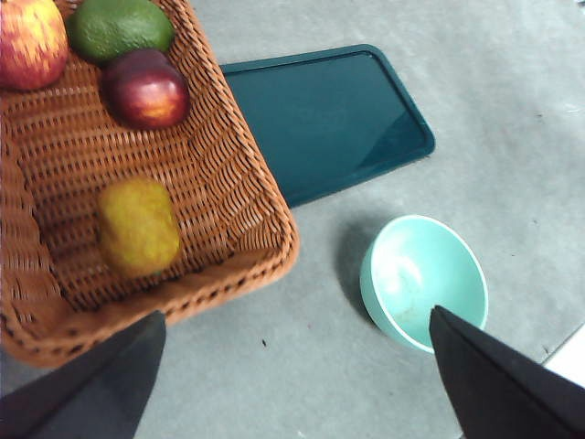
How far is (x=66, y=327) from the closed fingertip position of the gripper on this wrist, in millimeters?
199

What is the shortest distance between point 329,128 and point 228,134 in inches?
5.71

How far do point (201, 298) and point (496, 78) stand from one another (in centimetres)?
56.3

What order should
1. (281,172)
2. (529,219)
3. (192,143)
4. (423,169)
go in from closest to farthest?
1. (192,143)
2. (281,172)
3. (423,169)
4. (529,219)

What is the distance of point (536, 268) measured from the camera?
0.497 metres

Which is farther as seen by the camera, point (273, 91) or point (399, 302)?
point (273, 91)

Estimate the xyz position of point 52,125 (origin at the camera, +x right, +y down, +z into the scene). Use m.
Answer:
(-0.195, -0.075, 0.330)

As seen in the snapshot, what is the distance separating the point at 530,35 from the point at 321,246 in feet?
1.973

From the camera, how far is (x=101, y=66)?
349mm

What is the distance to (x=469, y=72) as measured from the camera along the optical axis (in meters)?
0.597

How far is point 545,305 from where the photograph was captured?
0.479 meters

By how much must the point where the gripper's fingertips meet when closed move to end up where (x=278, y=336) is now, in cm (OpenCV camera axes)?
(-1.9, 6.7, 22.2)

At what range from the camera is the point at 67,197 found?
12.39 inches

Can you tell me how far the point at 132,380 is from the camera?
0.335 ft

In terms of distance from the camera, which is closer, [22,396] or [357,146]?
[22,396]

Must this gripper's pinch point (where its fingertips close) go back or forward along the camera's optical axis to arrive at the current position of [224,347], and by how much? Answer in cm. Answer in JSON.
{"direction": "forward", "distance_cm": 20.2}

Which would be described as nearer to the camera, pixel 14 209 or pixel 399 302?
pixel 14 209

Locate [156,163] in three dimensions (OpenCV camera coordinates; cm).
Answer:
(-12.1, -4.8, 35.2)

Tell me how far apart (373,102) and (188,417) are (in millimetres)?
379

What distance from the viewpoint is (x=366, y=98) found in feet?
1.606

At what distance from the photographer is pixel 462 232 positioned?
47.4 centimetres

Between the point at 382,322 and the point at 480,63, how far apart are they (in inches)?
18.26

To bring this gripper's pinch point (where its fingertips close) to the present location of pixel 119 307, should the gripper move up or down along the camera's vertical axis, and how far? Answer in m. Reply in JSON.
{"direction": "down", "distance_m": 0.029}

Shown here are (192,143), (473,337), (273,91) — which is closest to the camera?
(473,337)

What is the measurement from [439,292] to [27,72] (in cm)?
39.7

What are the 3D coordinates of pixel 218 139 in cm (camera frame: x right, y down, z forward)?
(-6.8, -6.7, 34.6)

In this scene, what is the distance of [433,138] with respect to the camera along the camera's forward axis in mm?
503
